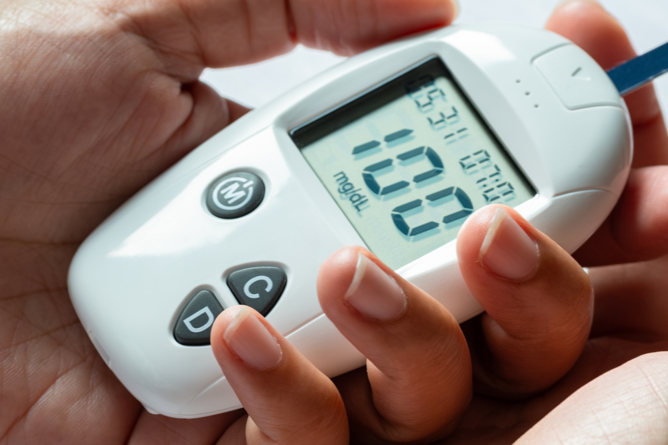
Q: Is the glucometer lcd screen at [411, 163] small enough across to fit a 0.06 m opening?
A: yes
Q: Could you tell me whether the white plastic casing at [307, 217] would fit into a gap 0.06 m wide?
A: yes
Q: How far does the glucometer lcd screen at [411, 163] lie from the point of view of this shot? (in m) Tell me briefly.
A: 0.198 m from the camera.
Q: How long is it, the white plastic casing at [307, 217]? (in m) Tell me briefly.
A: It's about 0.097 m long.
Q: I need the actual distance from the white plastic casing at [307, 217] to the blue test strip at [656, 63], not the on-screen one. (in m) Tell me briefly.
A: Estimated: 0.069 m.
